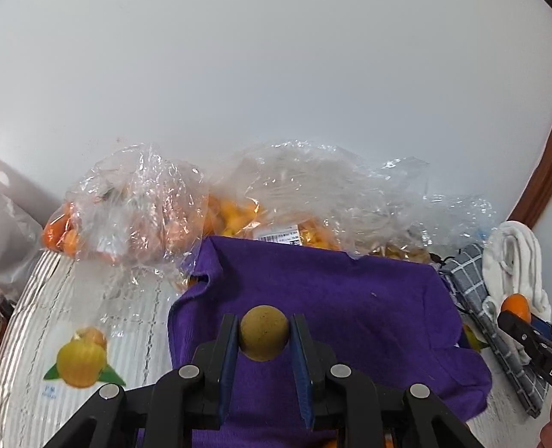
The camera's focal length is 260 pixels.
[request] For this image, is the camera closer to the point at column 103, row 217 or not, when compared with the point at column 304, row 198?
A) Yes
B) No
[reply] A)
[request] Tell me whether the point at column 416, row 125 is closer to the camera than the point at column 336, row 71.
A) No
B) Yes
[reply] A)
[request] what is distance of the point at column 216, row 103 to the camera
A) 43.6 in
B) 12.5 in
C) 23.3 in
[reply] B)
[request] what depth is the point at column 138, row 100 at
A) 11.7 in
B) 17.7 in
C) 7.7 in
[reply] A)
